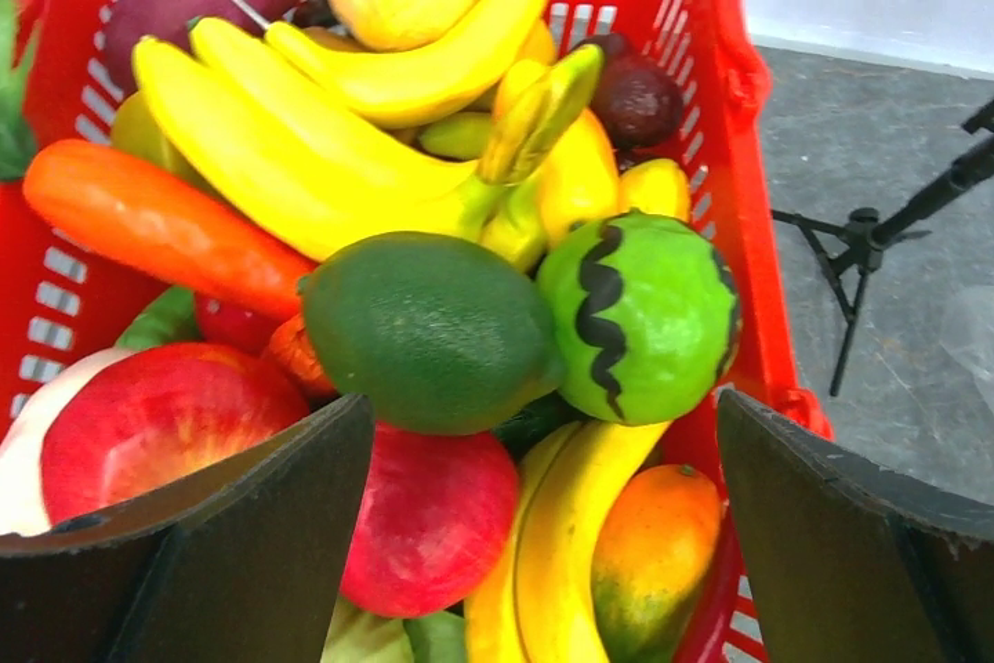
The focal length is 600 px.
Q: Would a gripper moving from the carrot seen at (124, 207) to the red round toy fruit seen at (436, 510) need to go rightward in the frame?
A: yes
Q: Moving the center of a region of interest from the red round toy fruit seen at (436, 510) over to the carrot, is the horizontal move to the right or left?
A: left
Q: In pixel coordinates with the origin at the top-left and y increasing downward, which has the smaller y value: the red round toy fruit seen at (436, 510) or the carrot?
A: the carrot
